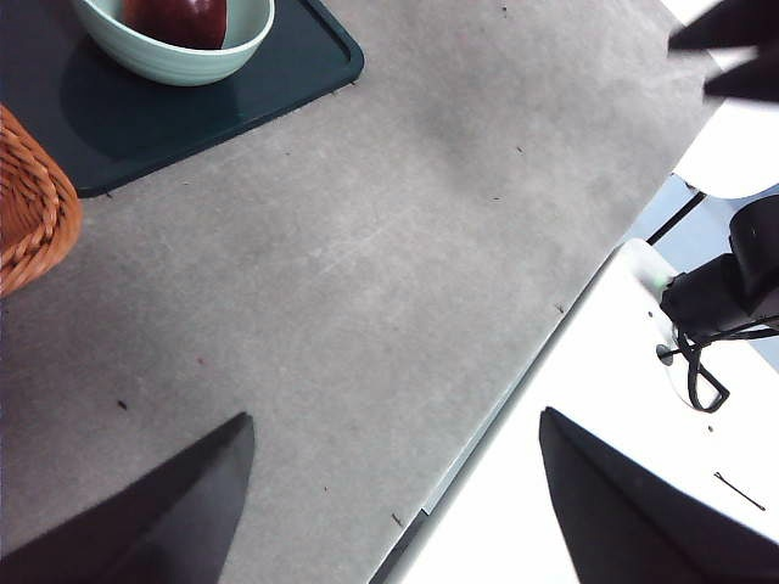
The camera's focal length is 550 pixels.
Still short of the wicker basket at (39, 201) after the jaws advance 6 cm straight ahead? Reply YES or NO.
YES
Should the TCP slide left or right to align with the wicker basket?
Left
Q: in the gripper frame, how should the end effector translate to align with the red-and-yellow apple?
Left: 13.1 cm and up: 10.6 cm
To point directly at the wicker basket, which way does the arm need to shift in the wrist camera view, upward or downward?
Up
